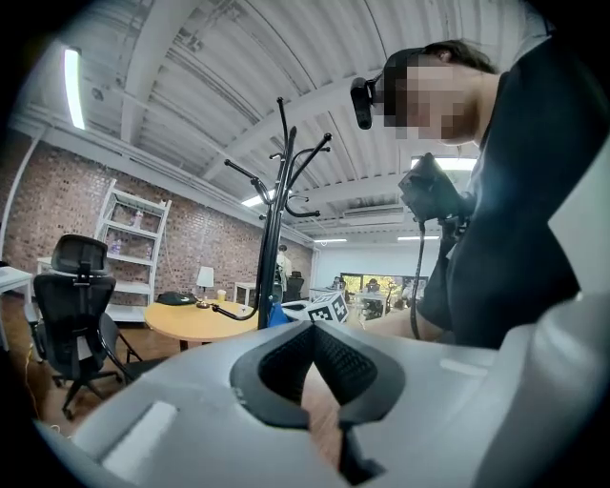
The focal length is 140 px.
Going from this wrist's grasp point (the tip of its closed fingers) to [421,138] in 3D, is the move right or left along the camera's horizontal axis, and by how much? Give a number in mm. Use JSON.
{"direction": "right", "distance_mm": 1476}

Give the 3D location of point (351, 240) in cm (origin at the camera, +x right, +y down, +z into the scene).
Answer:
(156.4, -19.3, 521.3)

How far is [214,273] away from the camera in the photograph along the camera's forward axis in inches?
111.61

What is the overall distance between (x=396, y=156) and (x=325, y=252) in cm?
427.1

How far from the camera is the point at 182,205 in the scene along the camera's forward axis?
224.3 centimetres

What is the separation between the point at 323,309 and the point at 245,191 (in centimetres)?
354.5

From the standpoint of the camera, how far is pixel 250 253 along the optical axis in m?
3.720

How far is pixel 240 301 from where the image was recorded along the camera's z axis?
335.5 centimetres

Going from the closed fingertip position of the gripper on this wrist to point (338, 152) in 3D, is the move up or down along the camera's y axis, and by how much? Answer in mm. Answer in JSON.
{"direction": "up", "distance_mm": 1461}

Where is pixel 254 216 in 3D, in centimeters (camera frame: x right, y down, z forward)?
(-150.8, -80.0, 377.8)

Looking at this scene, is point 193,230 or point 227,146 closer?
point 227,146

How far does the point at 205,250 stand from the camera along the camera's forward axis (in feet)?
8.771

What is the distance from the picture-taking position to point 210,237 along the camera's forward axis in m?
2.773

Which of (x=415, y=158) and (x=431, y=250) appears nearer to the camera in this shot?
(x=415, y=158)

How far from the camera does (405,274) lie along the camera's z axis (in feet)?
14.067

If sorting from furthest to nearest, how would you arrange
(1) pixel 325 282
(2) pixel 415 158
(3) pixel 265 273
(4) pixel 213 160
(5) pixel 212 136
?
(1) pixel 325 282 → (4) pixel 213 160 → (5) pixel 212 136 → (2) pixel 415 158 → (3) pixel 265 273

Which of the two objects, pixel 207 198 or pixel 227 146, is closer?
pixel 227 146

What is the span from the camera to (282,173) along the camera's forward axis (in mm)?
424

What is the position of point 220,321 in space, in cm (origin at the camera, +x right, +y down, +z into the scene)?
(-64.9, 55.9, 89.4)

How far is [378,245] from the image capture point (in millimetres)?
4777

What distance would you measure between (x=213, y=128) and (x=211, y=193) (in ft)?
4.459

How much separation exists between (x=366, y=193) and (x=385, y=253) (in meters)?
3.050

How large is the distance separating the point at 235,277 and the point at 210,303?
223.5 centimetres

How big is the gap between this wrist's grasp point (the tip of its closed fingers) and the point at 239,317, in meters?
0.336

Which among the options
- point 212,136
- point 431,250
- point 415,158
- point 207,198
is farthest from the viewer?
point 431,250

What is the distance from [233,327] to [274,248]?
2.730 feet

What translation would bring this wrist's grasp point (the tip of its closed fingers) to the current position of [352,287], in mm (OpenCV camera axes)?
(1587, 1482, 4991)
